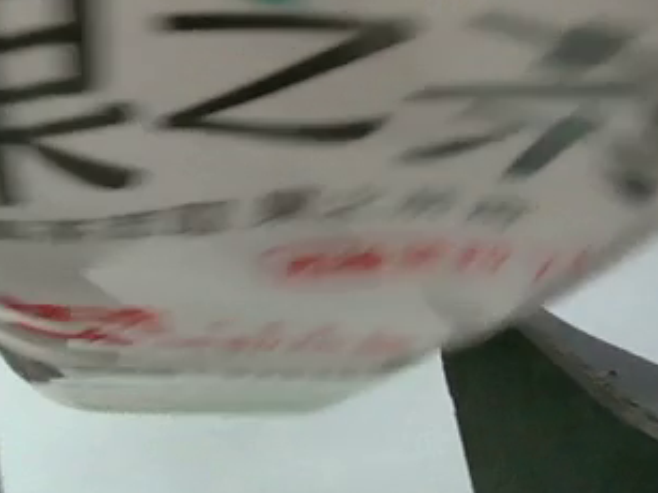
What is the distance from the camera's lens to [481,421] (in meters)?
0.123

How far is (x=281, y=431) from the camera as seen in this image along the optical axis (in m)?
0.426

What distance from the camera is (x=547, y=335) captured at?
0.115m

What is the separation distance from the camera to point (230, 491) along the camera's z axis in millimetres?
401

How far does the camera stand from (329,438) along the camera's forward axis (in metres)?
0.428

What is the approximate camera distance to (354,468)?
1.381 feet

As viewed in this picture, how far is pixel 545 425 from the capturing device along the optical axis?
0.325 ft
